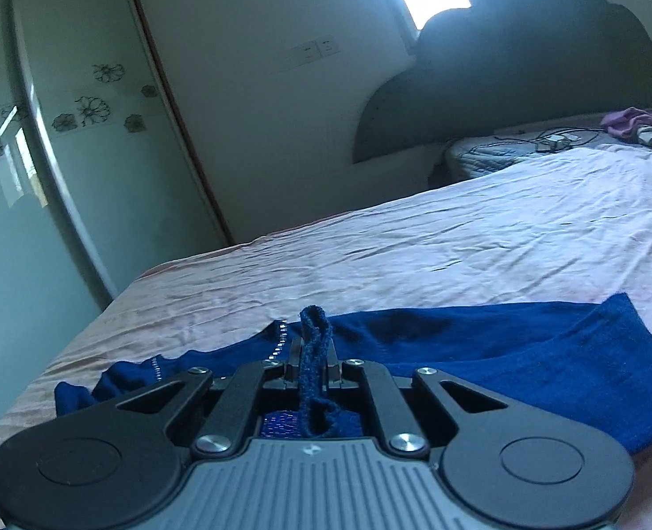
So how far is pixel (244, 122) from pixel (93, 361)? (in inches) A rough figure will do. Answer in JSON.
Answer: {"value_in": 51}
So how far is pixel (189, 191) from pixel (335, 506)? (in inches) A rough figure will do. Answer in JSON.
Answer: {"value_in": 64}
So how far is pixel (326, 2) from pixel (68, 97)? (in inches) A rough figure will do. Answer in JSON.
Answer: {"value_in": 44}
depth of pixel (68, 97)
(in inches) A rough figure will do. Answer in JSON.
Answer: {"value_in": 33}
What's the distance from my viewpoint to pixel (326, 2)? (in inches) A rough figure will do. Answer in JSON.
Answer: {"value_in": 44}
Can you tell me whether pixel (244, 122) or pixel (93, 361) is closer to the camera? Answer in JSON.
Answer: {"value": "pixel (93, 361)"}
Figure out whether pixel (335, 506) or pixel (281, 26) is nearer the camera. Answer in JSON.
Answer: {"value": "pixel (335, 506)"}
